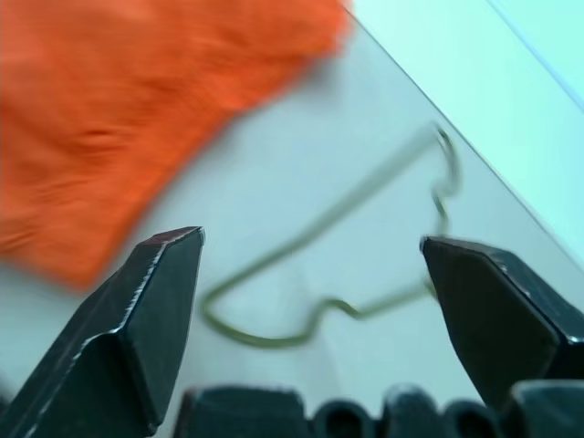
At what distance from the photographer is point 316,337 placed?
0.17 metres

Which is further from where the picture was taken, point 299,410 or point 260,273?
point 260,273

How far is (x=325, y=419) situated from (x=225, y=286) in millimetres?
101

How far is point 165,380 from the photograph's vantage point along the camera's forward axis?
0.07m

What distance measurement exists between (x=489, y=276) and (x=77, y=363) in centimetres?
7.5

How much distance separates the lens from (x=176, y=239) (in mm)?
83

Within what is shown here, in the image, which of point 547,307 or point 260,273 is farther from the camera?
point 260,273

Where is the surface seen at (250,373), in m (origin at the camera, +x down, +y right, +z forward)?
(0.064, -0.015, 0.147)

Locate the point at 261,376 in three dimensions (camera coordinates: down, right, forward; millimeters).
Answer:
(65, -11, 149)

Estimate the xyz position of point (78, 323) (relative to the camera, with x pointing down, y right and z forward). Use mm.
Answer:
(17, -35, 59)

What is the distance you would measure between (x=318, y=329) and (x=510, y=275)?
112 millimetres

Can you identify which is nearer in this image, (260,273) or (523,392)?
(523,392)

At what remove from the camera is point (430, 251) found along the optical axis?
0.10m

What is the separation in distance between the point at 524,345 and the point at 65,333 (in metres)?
0.08

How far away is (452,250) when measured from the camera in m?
0.09

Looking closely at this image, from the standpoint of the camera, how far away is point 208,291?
152 millimetres

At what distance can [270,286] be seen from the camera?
0.545ft

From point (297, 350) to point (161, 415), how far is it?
0.10 m

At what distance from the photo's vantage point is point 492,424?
0.06 metres

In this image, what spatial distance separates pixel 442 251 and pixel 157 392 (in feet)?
0.24

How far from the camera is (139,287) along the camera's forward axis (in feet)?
0.21
